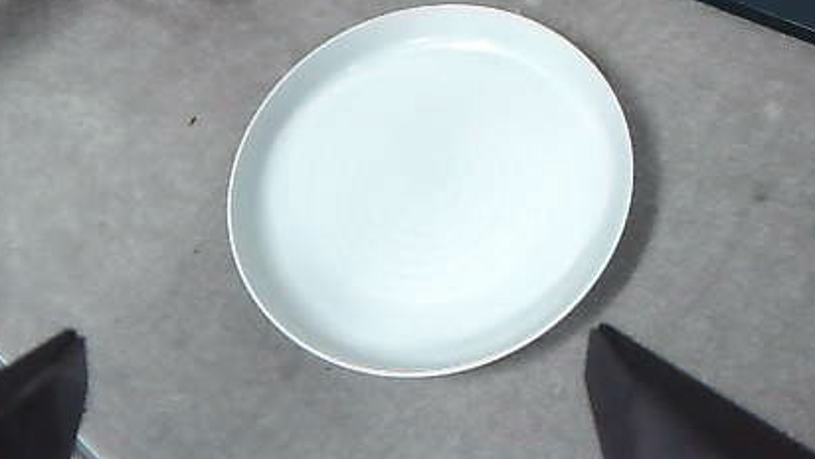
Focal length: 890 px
<question>How much do the fingers need to go left or right to get in line with the white plate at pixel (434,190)?</question>
<answer>right by 1.8 in</answer>
<question>Report the depth value at the white plate.</question>
<answer>16.0 in</answer>
